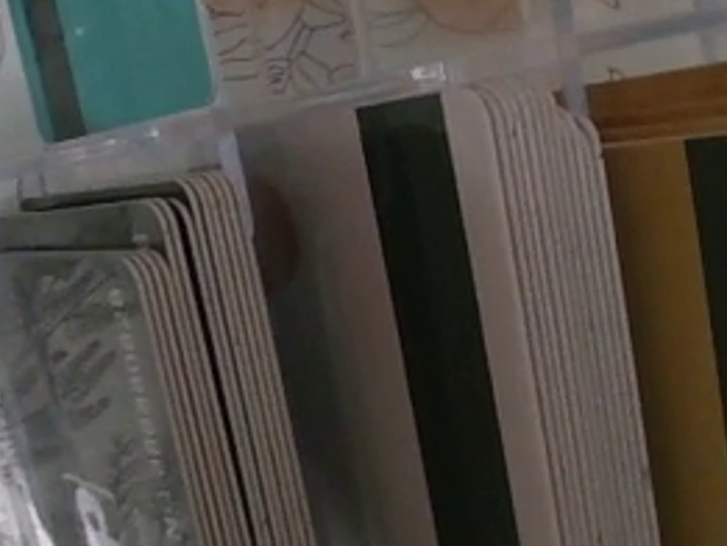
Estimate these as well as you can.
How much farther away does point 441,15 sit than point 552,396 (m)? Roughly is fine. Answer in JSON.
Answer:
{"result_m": 0.08}
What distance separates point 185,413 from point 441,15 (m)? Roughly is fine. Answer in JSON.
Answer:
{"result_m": 0.09}
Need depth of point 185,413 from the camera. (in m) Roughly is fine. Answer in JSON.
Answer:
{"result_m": 0.10}
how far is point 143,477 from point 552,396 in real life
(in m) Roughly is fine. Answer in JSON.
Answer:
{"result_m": 0.04}
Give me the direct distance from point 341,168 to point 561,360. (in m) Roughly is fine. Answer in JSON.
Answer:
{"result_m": 0.03}
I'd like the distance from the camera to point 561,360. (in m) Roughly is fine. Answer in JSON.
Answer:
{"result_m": 0.09}
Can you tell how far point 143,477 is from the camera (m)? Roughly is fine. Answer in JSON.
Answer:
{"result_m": 0.11}
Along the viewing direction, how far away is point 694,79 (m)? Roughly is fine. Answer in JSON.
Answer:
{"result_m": 0.10}
